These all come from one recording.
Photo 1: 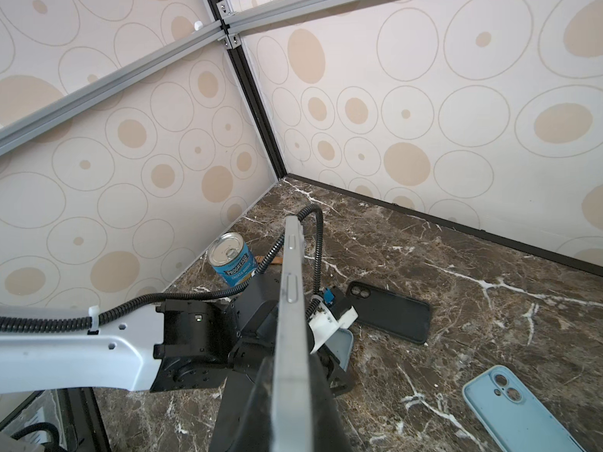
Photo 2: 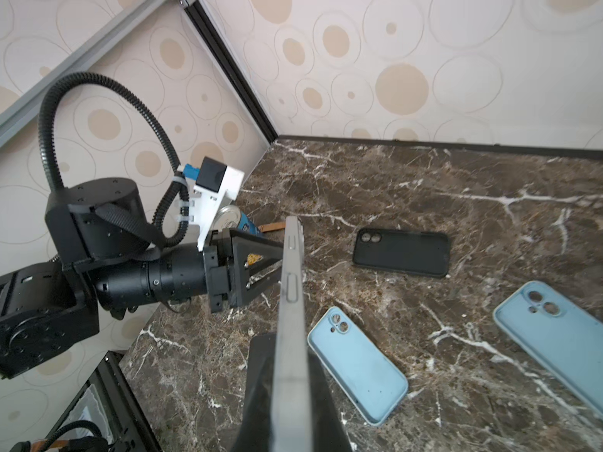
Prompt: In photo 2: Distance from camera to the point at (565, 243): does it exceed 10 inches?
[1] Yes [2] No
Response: 1

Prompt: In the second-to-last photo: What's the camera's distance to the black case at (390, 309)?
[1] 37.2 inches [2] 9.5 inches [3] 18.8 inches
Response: 3

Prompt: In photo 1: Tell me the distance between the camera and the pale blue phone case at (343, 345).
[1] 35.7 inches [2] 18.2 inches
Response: 2

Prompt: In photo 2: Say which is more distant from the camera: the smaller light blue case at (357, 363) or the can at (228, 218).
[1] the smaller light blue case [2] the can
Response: 2

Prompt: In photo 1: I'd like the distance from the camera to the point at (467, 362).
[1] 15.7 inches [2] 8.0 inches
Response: 1

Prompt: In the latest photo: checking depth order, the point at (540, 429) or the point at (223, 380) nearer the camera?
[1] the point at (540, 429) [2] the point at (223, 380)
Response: 1

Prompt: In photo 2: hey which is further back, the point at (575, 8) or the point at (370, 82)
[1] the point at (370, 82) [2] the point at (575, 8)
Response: 1

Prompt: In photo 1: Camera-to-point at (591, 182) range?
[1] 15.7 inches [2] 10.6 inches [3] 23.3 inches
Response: 1

